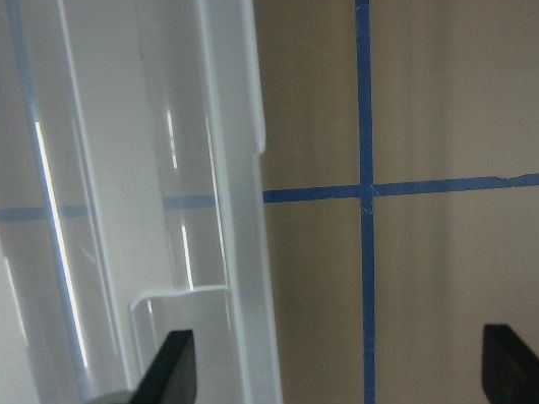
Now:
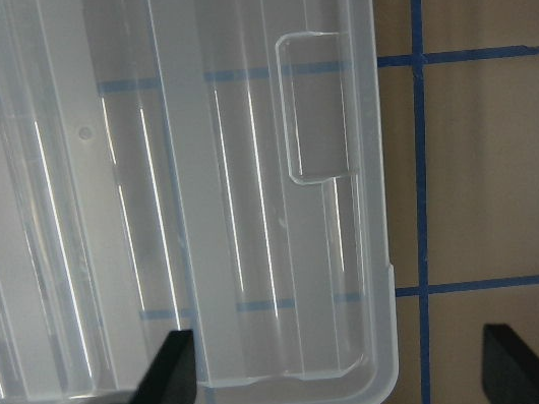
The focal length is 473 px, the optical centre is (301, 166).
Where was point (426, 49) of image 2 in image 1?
[377, 179]
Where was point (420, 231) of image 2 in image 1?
[368, 383]
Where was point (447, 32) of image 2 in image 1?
[404, 159]
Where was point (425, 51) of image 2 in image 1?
[376, 182]
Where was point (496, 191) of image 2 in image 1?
[459, 340]
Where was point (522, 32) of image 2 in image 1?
[493, 161]
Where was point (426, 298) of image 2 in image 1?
out of view
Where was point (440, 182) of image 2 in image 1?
[393, 329]
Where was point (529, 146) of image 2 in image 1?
[499, 289]
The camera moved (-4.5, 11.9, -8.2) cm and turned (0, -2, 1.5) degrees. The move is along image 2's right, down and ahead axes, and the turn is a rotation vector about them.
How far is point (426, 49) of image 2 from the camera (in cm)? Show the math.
Same point in image 1: (377, 179)
Lens distortion: small
Corrected for the turn = (377, 179) rotated by (0, 2, -1.5) degrees = (394, 177)
Shift in y = 177 - 49 = 128 px
Pixels from centre = 177 - 166 = 11 px
Depth = (focal length * move down - pixels from centre * move ahead) / shift = (473 * 11.9 - 11 * (-8.2)) / 128 = (5628.7 - (-90.2)) / 128 = 5718.9 / 128 = 44.7 cm
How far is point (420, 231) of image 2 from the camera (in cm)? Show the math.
Same point in image 1: (368, 383)
Lens distortion: small
Corrected for the turn = (368, 383) rotated by (0, 2, -1.5) degrees = (391, 382)
Shift in y = 382 - 231 = 151 px
Pixels from centre = 382 - 166 = 216 px
Depth = (focal length * move down - pixels from centre * move ahead) / shift = (473 * 11.9 - 216 * (-8.2)) / 151 = (5628.7 - (-1771.2)) / 151 = 7399.9 / 151 = 49.0 cm
